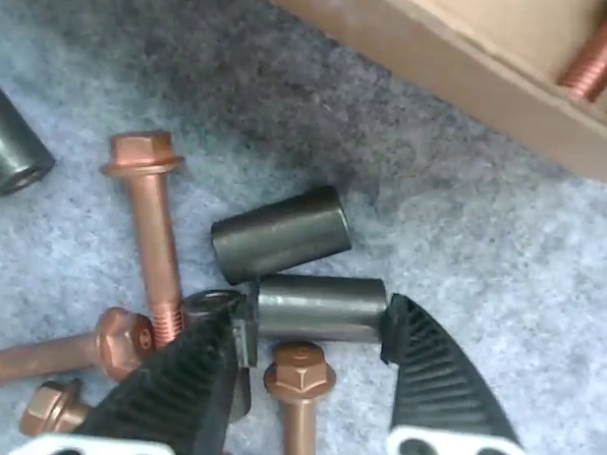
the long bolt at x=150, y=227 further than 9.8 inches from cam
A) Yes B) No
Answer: B) No
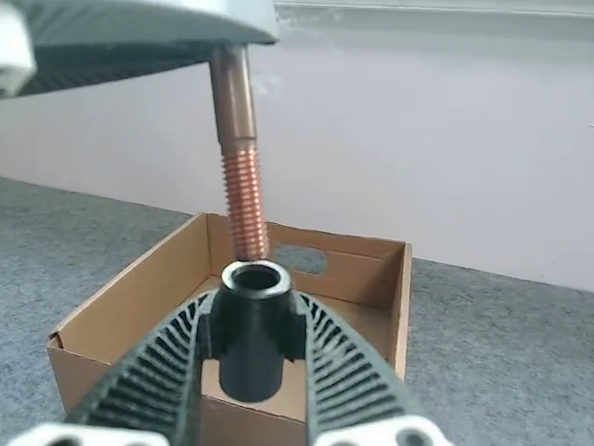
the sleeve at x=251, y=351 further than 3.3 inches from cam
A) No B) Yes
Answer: B) Yes
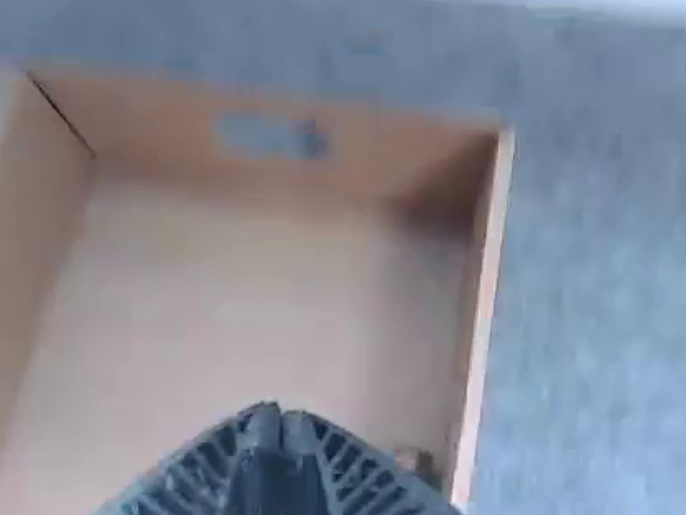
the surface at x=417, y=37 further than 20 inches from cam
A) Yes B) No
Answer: B) No
